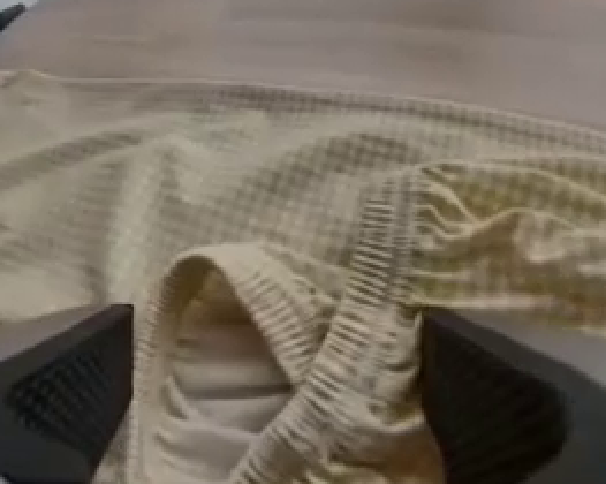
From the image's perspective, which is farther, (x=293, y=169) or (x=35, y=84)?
(x=35, y=84)

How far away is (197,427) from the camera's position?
0.123 m

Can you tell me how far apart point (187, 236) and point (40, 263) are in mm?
87

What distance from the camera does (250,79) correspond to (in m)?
0.204

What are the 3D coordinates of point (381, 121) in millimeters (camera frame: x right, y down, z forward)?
(43, -62, 175)

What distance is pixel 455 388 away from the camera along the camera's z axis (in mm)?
84

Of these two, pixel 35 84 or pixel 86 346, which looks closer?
pixel 86 346

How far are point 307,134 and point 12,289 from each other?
179mm

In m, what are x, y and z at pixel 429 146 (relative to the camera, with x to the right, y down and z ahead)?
(0.064, -0.045, 0.165)

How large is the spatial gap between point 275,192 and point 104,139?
4.81 inches

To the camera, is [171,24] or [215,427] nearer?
[215,427]

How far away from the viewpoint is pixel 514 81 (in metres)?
0.183

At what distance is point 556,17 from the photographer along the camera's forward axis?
0.205m

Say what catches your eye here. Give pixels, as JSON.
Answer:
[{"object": "elastic waistband", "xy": [326, 328]}]

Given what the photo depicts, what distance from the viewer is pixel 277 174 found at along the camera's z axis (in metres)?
0.165

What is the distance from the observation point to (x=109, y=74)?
8.81 inches

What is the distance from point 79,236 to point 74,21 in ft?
0.938

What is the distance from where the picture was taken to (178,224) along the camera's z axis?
16.1cm
